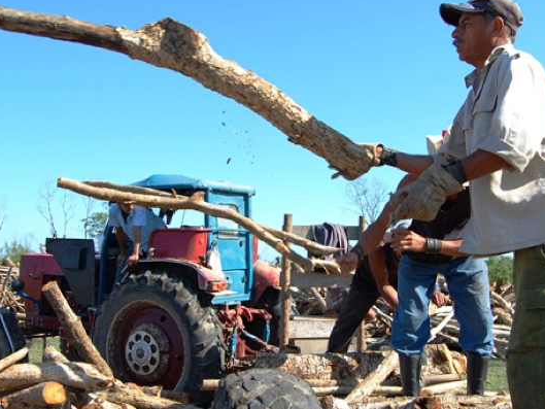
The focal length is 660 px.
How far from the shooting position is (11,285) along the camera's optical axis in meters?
8.72

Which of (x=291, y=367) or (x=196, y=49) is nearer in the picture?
(x=196, y=49)

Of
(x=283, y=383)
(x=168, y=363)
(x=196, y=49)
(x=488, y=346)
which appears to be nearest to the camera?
(x=283, y=383)

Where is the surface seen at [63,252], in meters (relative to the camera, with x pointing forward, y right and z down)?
(7.52, -2.36, 0.55)

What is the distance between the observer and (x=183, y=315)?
5.76 metres

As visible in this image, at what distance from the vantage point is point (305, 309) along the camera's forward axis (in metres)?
12.4

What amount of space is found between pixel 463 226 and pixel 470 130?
6.83 ft

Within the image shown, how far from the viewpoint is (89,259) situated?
7380 mm

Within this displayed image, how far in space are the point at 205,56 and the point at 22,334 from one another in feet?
16.9

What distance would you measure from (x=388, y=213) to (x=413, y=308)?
1.25m

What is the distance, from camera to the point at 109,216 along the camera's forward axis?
7.00 meters

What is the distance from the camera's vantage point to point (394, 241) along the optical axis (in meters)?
3.98

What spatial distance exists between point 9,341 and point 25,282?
1779mm

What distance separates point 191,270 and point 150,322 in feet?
2.00

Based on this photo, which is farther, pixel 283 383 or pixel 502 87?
pixel 283 383

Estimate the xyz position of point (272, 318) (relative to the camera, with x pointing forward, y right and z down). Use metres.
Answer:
(7.35, 0.00, 1.26)

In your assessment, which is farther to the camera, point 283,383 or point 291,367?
point 291,367

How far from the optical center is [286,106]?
3.47 meters

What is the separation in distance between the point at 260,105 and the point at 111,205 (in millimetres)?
4060

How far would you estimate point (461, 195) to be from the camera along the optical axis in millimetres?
4427

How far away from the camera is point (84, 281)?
292 inches

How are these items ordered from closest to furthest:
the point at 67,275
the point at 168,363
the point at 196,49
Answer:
the point at 196,49 → the point at 168,363 → the point at 67,275

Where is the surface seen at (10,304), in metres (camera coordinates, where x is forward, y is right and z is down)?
(15.82, -6.21, 2.37)
